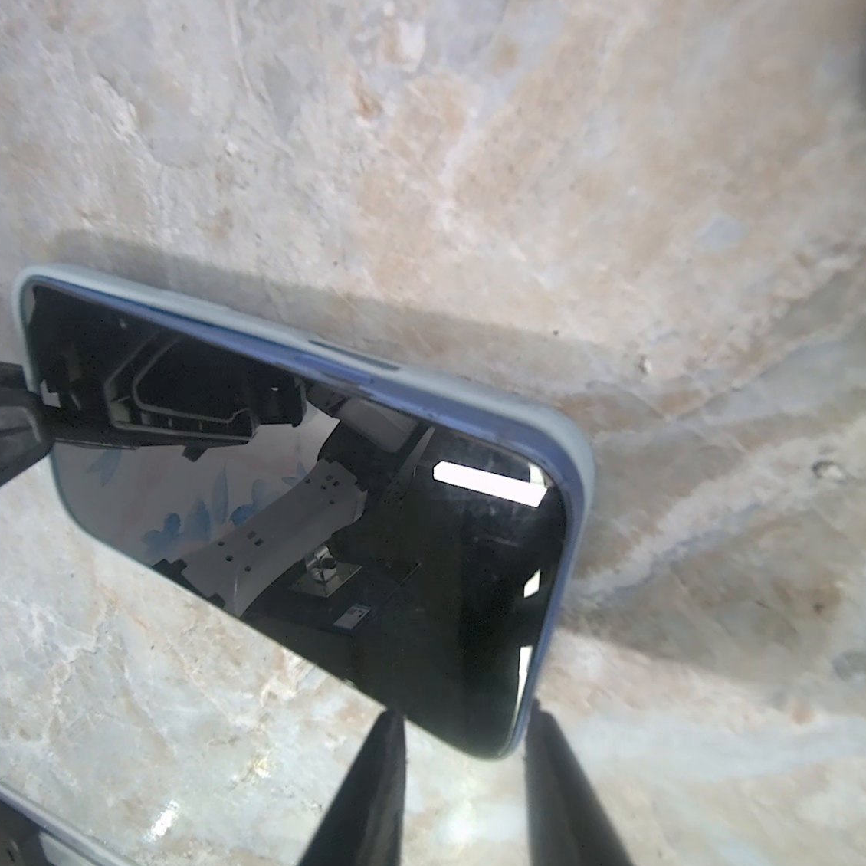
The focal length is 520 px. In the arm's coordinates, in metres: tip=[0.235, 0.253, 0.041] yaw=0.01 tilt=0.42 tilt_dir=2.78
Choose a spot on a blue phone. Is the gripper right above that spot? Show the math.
Blue phone: at (352, 495)
Where the gripper would land: (482, 692)
Offset right in the image ≈ -0.031 m
Offset up in the image ≈ 0.035 m
Image right, in the arm's axes = (cos(yaw), sin(yaw)) = (cos(0.01), sin(0.01)) = (1.000, 0.010)
Image up, in the arm's axes = (-sin(yaw), cos(yaw)) = (-0.010, 1.000)
Move = offset right × image right + offset up × image up = -0.031 × (1.000, 0.010) + 0.035 × (-0.010, 1.000) = (-0.031, 0.035) m
Target = tip + move = (0.235, 0.253) + (-0.031, 0.035) = (0.204, 0.288) m
Distance to move = √((-0.031)² + 0.035²) = 0.047 m
Lined up (within 0.02 m)? 0.047 ≥ 0.02, so no
